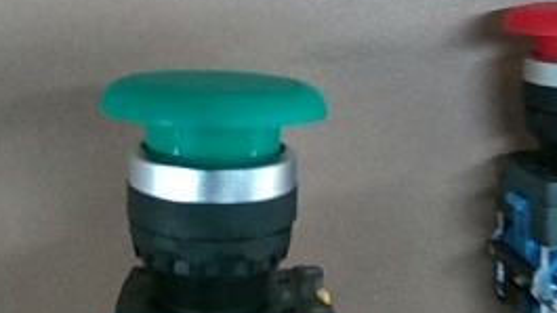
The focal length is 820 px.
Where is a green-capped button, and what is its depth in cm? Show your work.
Pixel: (202, 116)
Opposite edges: (125, 119), (318, 119)
Size in the image = 318 - 125 = 193 px
Actual size ≈ 3.2 cm
Depth = focal length × actual size / size in the image = 820 × 3.2 / 193 = 13.6 cm
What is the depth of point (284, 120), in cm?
13.3
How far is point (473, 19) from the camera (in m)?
0.204
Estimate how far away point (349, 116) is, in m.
0.205
